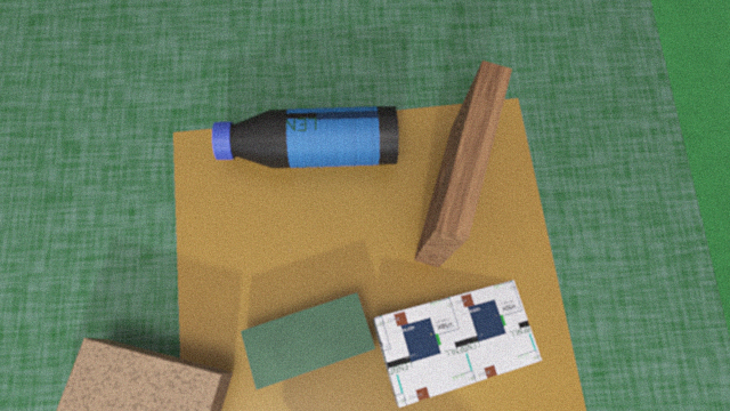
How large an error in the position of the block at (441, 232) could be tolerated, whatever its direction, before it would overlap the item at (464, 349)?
approximately 1.0 inches
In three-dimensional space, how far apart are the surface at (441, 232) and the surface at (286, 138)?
approximately 5.8 inches
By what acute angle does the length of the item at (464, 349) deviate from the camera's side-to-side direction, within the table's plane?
approximately 16°
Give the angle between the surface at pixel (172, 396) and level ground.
approximately 0°
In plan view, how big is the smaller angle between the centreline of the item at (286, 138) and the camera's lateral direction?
approximately 3°
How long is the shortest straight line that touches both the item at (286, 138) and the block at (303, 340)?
approximately 4.0 inches
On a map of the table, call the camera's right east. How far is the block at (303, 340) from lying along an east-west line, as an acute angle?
approximately 18°
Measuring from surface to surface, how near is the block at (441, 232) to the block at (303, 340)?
approximately 2.1 inches
